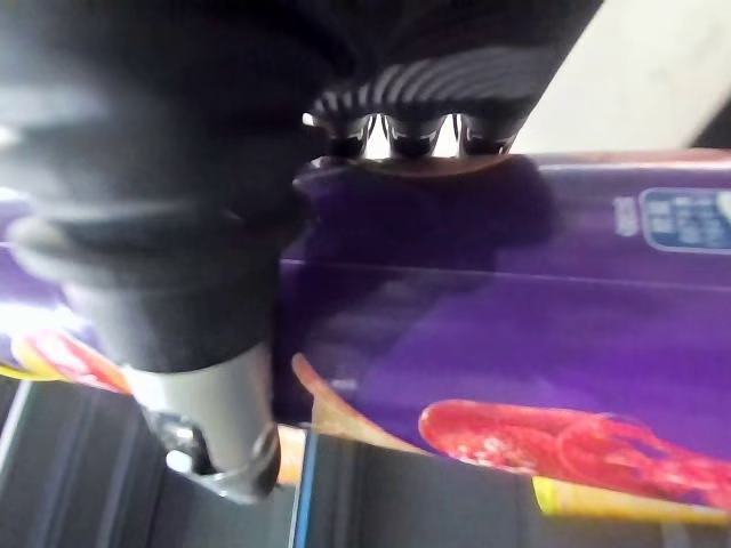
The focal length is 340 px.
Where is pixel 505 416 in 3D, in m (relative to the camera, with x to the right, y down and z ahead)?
(0.030, 0.026, 0.071)

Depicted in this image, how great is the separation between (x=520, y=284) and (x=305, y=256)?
4.7cm

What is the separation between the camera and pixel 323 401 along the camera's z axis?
79 millimetres

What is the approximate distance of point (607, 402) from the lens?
65mm

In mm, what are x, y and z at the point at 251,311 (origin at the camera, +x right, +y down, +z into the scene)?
(-19, 4, 61)

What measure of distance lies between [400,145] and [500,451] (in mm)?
83

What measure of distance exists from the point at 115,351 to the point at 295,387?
3.6cm

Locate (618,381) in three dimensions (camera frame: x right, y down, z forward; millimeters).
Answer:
(49, 18, 65)

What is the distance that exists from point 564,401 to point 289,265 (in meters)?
0.064

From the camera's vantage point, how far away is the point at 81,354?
0.097 metres

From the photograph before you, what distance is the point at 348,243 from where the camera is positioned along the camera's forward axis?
0.080 meters

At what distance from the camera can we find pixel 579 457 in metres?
0.070

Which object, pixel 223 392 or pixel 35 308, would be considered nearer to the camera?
pixel 223 392

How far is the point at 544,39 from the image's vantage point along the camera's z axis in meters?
0.055

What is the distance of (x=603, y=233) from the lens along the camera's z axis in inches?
2.71

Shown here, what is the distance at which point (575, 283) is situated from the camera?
68 millimetres

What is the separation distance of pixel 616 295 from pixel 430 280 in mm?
35

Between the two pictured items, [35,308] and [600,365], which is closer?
[600,365]

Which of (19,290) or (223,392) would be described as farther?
(19,290)

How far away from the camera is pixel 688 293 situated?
62 mm

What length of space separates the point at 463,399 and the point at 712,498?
5.3cm
